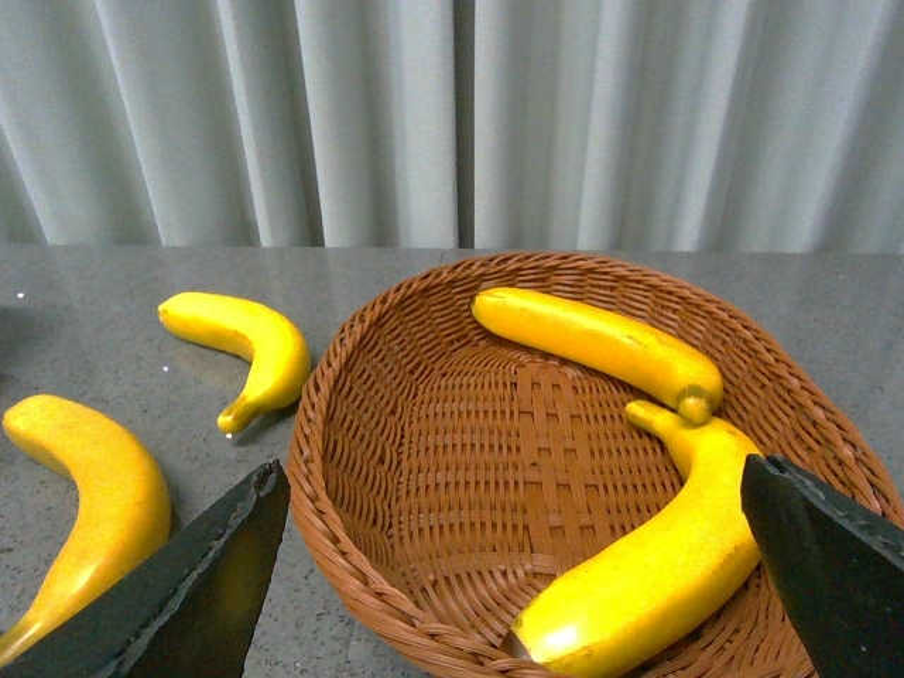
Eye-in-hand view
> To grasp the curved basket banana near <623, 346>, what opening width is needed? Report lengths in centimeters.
4.0 cm
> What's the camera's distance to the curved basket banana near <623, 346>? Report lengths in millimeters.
355 mm
